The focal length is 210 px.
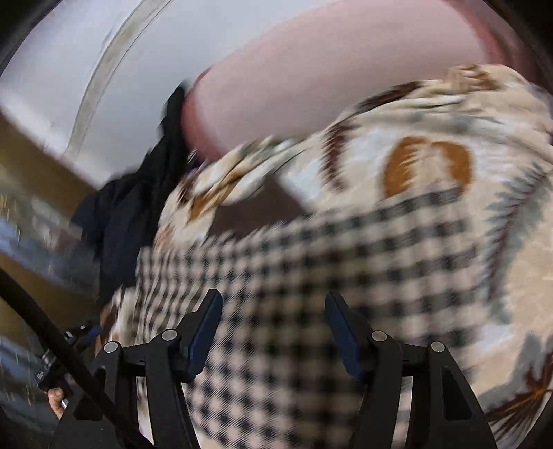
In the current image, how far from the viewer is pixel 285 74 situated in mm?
317

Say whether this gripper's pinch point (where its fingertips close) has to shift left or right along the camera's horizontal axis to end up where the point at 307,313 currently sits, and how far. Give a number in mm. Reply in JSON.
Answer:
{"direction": "right", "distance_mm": 32}

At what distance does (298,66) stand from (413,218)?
0.34 meters

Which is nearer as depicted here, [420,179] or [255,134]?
[420,179]

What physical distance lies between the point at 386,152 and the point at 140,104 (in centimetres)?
87.8

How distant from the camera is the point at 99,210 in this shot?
0.46 m

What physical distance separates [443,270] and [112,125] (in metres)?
1.17

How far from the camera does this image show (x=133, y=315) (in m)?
0.41

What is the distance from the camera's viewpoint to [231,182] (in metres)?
0.44

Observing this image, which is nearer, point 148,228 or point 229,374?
point 229,374

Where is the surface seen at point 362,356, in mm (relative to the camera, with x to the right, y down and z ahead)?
(33, 45, 66)

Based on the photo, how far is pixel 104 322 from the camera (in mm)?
522

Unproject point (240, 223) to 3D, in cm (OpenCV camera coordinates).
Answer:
(-4.8, -1.9, 30.1)

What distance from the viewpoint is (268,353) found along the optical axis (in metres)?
0.20

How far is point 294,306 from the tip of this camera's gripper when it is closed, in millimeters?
89

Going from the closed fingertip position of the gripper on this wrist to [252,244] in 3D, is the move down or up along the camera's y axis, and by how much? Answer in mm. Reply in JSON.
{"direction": "up", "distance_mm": 27}

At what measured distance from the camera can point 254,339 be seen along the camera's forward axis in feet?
0.71

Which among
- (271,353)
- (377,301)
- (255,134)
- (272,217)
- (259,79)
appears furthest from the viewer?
(255,134)

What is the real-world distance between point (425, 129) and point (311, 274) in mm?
265

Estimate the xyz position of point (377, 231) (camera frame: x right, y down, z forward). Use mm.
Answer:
(102, -6, 193)

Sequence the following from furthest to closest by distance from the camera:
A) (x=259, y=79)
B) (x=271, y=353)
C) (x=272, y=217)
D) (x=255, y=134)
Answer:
(x=255, y=134) > (x=259, y=79) > (x=272, y=217) > (x=271, y=353)

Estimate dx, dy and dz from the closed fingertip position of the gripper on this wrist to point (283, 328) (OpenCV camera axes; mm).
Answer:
(9, 57, 75)

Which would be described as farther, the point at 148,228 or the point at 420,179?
the point at 148,228

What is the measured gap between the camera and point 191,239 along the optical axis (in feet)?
1.33

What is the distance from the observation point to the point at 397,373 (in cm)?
5.1

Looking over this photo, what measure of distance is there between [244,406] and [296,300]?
140 millimetres

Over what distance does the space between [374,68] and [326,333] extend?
16.61 inches
